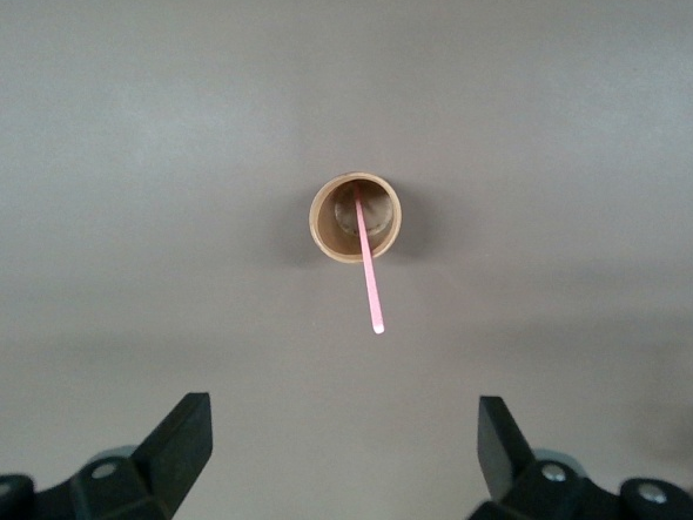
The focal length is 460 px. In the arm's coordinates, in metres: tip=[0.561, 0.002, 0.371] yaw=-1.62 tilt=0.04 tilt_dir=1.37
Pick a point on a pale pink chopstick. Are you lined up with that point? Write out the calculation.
Pale pink chopstick: at (377, 317)
Where the gripper would land: (378, 256)
Offset right in the image ≈ 0.005 m
Offset up in the image ≈ -0.018 m
Image right, in the arm's axes = (cos(yaw), sin(yaw)) = (cos(-1.62), sin(-1.62)) = (-0.049, -0.999)
Image up, in the arm's axes = (-sin(yaw), cos(yaw)) = (0.999, -0.049)
Move = offset right × image right + offset up × image up = 0.005 × (-0.049, -0.999) + (-0.018) × (0.999, -0.049) = (-0.018, -0.004) m
New position = tip + move = (0.561, 0.002) + (-0.018, -0.004) = (0.543, -0.002) m
Length of the move = √((-0.018)² + (-0.004)²) = 0.018 m
Lined up (within 0.02 m)? 0.018 < 0.02, so yes
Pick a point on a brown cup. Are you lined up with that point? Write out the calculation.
Brown cup: at (382, 217)
Where the gripper would land: (378, 256)
Offset right in the image ≈ 0.005 m
Offset up in the image ≈ 0.046 m
Image right, in the arm's axes = (cos(yaw), sin(yaw)) = (cos(-1.62), sin(-1.62)) = (-0.049, -0.999)
Image up, in the arm's axes = (-sin(yaw), cos(yaw)) = (0.999, -0.049)
Move = offset right × image right + offset up × image up = 0.005 × (-0.049, -0.999) + 0.046 × (0.999, -0.049) = (0.046, -0.007) m
New position = tip + move = (0.561, 0.002) + (0.046, -0.007) = (0.607, -0.005) m
Length of the move = √(0.046² + (-0.007)²) = 0.047 m
Lined up (within 0.02 m)? 0.047 ≥ 0.02, so no
